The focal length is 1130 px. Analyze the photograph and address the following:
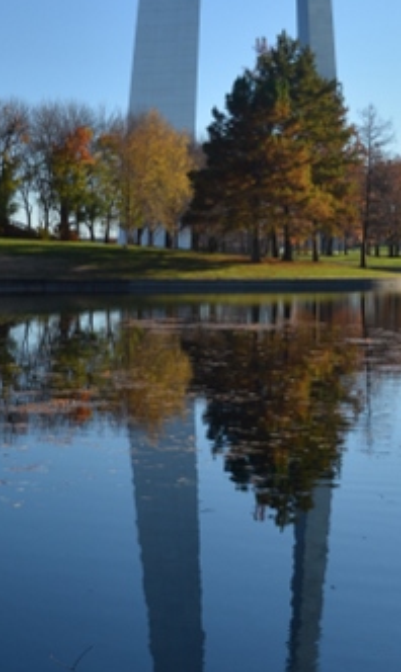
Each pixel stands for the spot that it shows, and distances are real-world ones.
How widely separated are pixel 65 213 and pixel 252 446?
181ft

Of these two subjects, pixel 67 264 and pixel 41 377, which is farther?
pixel 67 264

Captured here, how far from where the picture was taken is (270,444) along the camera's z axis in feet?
30.0

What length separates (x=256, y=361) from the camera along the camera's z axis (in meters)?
15.4

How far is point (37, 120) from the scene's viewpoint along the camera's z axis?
70.3m

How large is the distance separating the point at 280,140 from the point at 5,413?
3333 cm

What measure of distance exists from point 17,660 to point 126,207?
50275 mm

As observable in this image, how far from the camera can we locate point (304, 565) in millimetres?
5808

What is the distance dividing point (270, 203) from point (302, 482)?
1416 inches

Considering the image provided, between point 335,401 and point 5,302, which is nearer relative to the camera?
point 335,401

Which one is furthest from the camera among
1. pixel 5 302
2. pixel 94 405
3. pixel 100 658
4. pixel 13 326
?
pixel 5 302

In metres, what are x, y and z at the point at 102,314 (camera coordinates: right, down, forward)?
(-2.30, -0.51, 26.60)

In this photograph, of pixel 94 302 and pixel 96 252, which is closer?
pixel 94 302

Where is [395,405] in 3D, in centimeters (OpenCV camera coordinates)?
(195, 69, 1131)

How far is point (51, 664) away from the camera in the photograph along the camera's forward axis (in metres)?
4.48

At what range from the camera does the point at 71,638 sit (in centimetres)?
478

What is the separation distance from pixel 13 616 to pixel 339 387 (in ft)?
26.2

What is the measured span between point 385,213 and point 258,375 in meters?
55.6

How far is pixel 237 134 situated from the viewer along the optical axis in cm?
4320

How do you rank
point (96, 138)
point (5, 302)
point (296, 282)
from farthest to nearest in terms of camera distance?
point (96, 138), point (296, 282), point (5, 302)

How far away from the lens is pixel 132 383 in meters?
13.0

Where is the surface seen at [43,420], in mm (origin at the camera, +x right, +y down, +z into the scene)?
(-1421, 754, 10347)

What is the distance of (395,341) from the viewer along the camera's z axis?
18.9 meters
